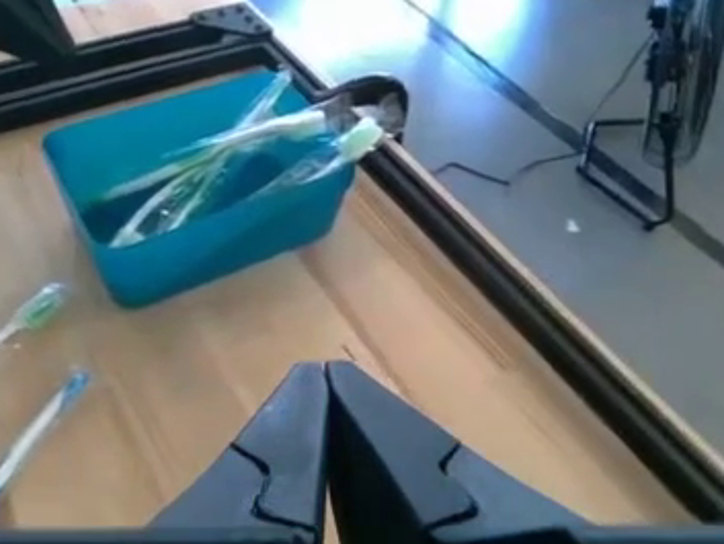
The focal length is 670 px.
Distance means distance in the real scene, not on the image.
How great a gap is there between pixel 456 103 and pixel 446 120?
0.332 feet

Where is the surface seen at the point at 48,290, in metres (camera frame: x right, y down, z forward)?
(-0.201, 0.012, 0.404)

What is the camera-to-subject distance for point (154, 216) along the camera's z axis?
436 millimetres

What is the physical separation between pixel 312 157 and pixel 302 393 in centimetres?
35.9

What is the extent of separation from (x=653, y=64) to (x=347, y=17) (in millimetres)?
1091

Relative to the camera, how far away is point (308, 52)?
2242 mm

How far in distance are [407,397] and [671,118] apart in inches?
60.44

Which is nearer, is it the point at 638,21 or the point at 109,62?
the point at 109,62

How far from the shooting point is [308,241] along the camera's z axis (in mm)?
475

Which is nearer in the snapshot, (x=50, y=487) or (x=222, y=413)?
(x=50, y=487)

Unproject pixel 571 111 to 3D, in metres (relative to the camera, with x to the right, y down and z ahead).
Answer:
(0.641, -0.500, 2.182)

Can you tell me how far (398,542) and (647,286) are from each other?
177.9 cm

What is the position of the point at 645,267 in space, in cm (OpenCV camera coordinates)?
(69.0, -1.0, 175.7)

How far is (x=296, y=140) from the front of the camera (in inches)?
17.33

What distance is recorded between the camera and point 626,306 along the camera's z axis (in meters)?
1.656

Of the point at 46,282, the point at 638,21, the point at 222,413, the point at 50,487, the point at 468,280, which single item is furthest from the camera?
the point at 638,21

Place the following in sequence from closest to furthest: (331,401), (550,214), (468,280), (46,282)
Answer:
(331,401)
(46,282)
(468,280)
(550,214)

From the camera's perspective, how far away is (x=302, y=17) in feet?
7.829

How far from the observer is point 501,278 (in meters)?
0.466

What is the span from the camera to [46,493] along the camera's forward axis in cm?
33.0

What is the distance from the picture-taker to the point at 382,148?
54.0cm

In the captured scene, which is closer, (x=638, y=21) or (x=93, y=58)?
(x=93, y=58)

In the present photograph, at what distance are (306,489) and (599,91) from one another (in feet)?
7.962
